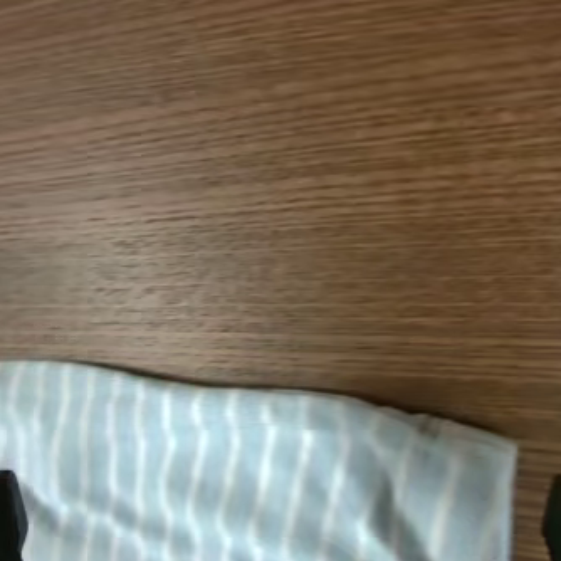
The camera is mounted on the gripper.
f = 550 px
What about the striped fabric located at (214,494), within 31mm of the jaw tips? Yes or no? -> No
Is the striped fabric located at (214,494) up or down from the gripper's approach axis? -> Down
